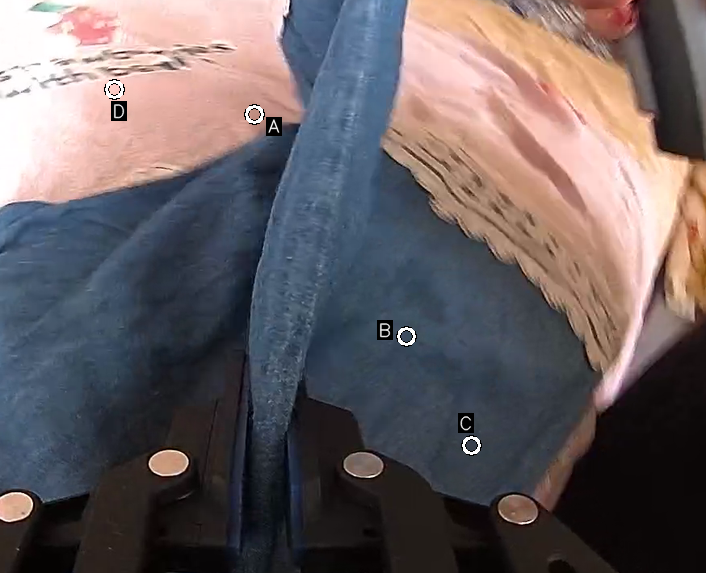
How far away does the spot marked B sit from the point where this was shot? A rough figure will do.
20 centimetres
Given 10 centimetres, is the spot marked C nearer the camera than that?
nope
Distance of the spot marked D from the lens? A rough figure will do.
28 centimetres
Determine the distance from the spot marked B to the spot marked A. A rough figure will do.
19 centimetres
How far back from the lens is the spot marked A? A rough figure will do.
30 centimetres
